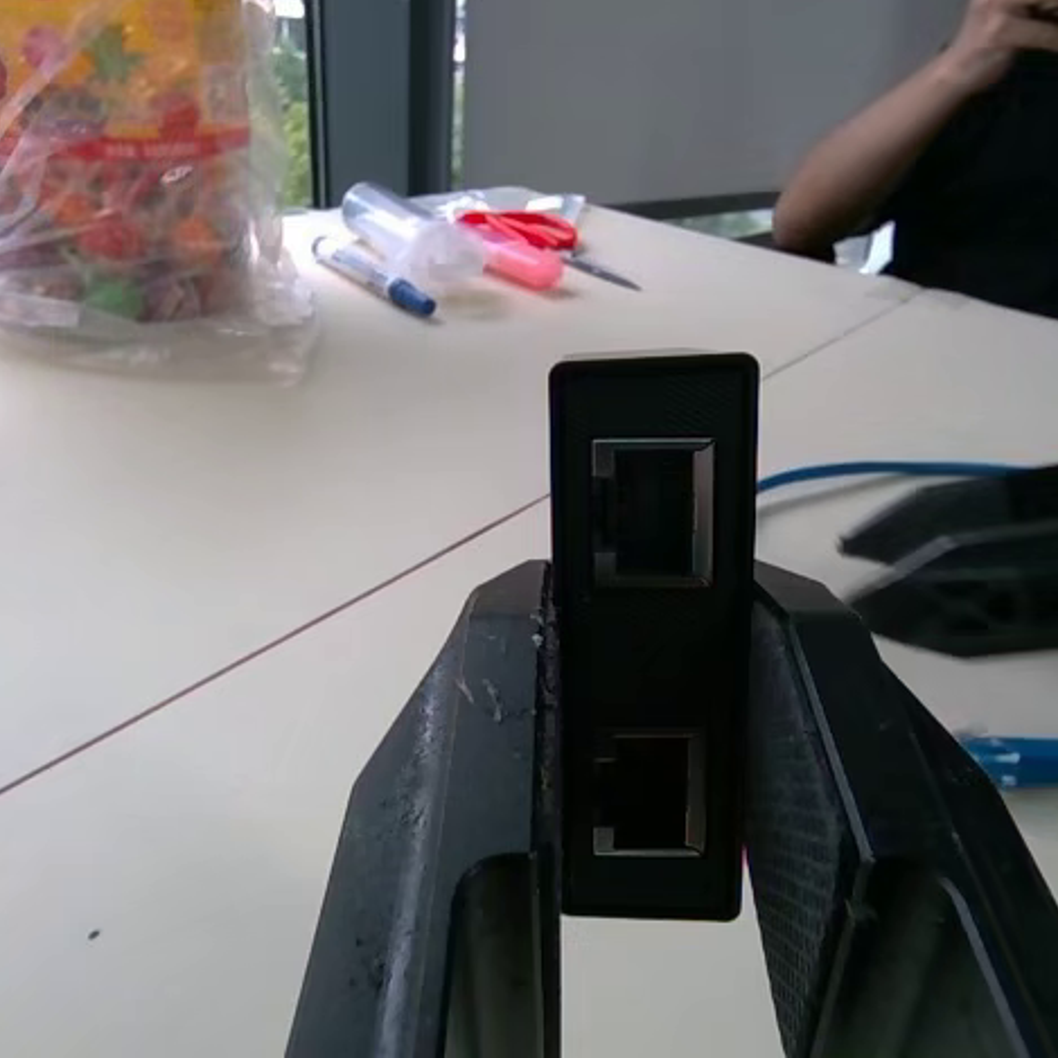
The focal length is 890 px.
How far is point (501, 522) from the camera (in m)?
0.288
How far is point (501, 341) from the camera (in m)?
0.445
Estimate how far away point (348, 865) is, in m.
0.060
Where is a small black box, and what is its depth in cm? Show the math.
Location: (655, 630)
Edge pixels: (655, 357), (655, 919)
Apparent span = 919 - 357 = 562 px
Real span: about 5.4 cm
Depth = focal length * real span / apparent span = 890 * 5.4 / 562 = 8.6 cm
